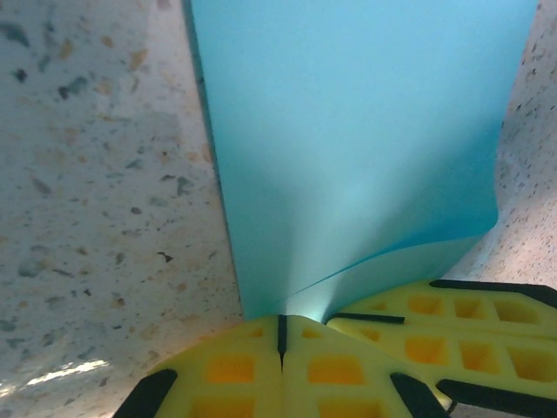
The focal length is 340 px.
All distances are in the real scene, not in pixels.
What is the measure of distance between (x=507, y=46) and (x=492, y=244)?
3.47 inches

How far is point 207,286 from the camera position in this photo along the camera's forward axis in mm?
76

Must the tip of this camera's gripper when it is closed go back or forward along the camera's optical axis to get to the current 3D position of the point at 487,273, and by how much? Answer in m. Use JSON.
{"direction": "forward", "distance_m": 0.068}

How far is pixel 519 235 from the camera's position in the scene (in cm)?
16.1

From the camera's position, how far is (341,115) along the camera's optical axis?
0.241 feet

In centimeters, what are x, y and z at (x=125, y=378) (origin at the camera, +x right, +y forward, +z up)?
(-3.4, 7.5, -3.8)

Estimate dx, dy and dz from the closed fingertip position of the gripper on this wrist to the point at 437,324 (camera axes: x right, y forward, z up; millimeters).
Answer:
(43, 1, 2)

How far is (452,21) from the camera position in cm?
7.7

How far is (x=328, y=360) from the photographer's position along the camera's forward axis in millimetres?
69

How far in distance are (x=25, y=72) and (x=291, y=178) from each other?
4.8 cm

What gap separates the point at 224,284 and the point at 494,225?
122 millimetres

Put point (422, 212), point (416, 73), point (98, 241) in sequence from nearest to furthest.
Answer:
1. point (98, 241)
2. point (416, 73)
3. point (422, 212)

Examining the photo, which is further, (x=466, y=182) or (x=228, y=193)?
(x=466, y=182)

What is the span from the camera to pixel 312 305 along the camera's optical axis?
0.10m

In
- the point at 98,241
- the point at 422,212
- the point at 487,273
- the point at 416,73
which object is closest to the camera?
the point at 98,241

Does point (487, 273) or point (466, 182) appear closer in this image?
point (466, 182)

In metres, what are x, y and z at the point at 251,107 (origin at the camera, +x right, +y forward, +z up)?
(-0.005, 0.062, 0.018)

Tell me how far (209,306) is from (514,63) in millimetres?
107

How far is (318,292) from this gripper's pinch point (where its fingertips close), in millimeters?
15

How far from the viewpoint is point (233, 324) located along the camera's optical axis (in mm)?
86

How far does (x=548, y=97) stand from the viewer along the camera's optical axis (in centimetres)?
11.6

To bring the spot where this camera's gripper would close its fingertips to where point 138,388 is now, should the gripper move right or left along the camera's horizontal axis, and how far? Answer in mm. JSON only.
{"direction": "left", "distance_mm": 25}

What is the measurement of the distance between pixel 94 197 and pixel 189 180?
0.052 feet

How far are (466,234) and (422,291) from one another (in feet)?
0.11

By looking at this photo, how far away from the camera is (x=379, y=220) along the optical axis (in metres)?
0.10

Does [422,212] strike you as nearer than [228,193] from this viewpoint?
No

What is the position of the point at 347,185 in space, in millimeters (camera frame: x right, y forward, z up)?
(17, 84, 6)
